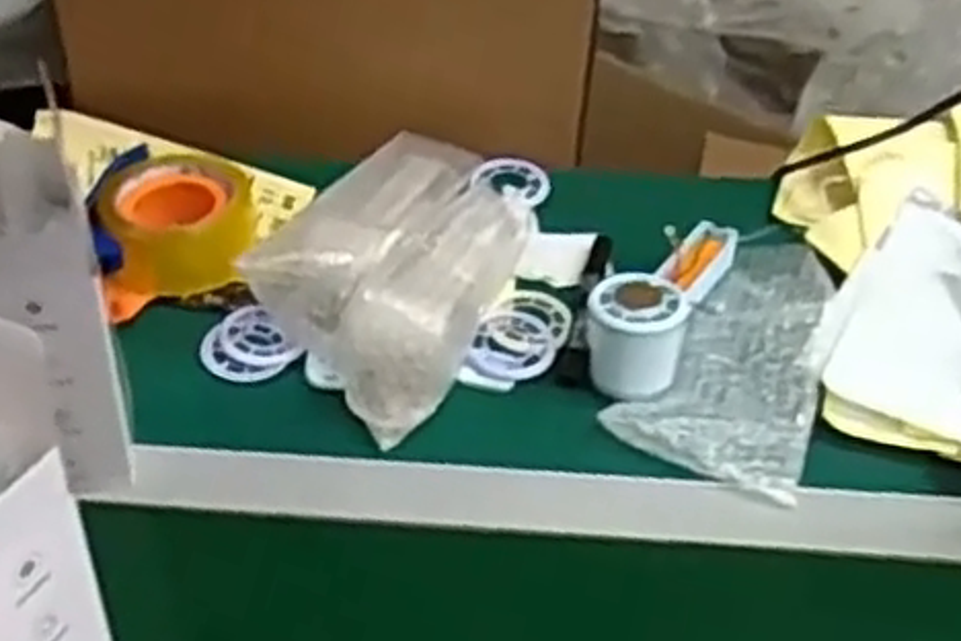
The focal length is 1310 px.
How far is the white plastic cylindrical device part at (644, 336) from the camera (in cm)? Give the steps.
Edges: (638, 273), (638, 400)
Real span ~ 7.7 cm
Span in the image = 400 - 273 = 127 px
Depth = focal length * real span / span in the image = 1310 * 7.7 / 127 = 79.4 cm
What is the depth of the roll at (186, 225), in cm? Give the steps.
Edges: (95, 217), (256, 217)
Real span ~ 10.9 cm
Span in the image = 256 - 95 = 161 px
Depth = focal length * real span / span in the image = 1310 * 10.9 / 161 = 88.7 cm
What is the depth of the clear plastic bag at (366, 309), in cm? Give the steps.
Edges: (317, 358), (512, 199)
Real span ~ 16.2 cm
Span in the image = sqrt((512 - 317)**2 + (358 - 199)**2) = 252 px
Depth = focal length * real span / span in the image = 1310 * 16.2 / 252 = 84.2 cm
